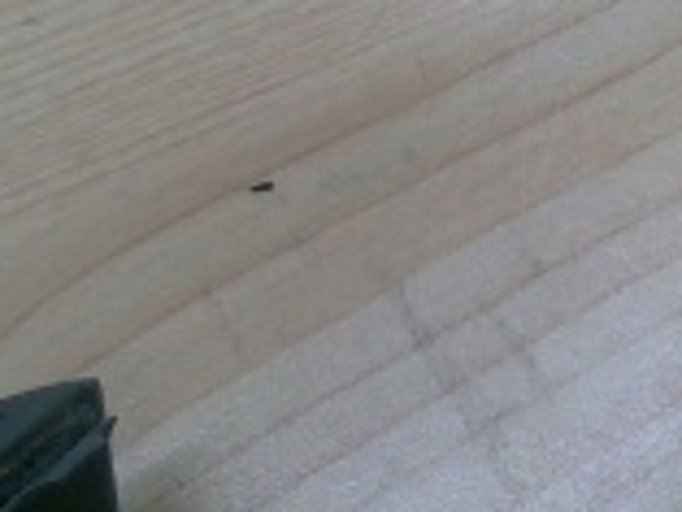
distance from camera to the point at <532, 28> - 13.2 cm
the point at <162, 141> camera distance - 13.0 cm
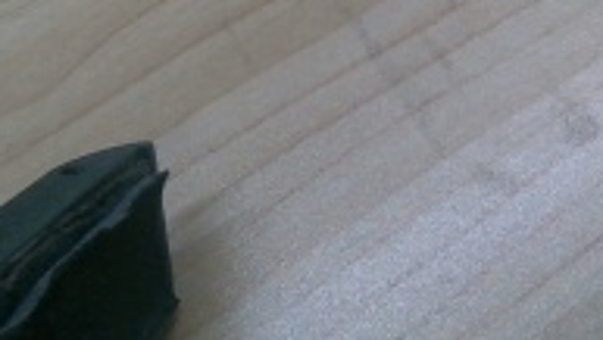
distance from camera to the point at <179, 313> - 10.4 cm
the point at <398, 79> camera distance - 11.2 cm
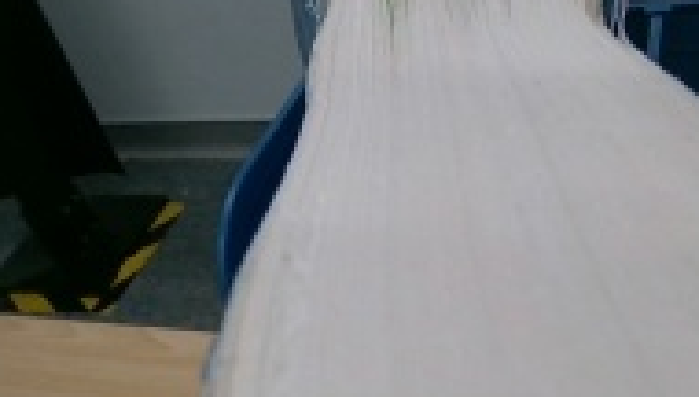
distance from camera to the point at <86, 23> - 176.8 cm
the point at <171, 141> camera distance - 192.0 cm
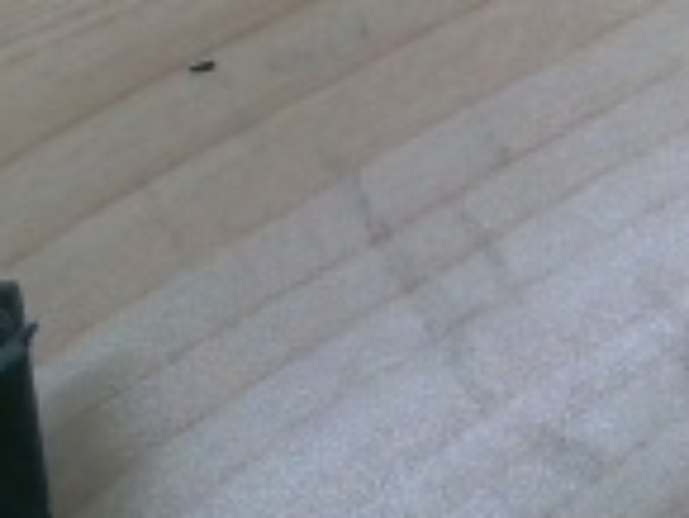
distance from camera to the point at <667, 73> - 11.5 cm
the point at <658, 230> camera distance - 10.7 cm
